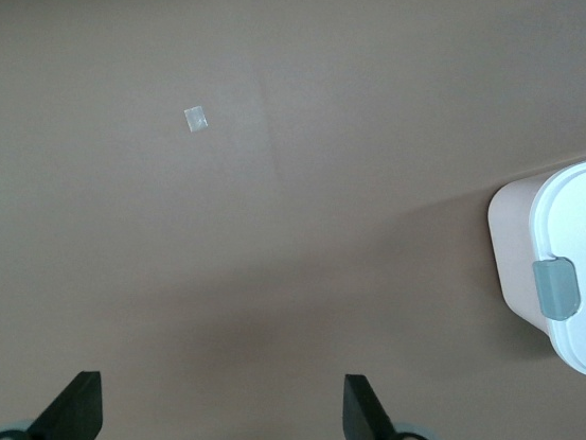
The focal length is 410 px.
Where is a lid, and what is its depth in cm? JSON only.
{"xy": [558, 208], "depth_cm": 41.9}
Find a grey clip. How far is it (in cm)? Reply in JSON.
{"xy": [554, 276], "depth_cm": 42.1}
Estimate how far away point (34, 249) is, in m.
0.56
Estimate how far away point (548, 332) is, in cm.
45.8
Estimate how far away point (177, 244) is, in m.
0.56
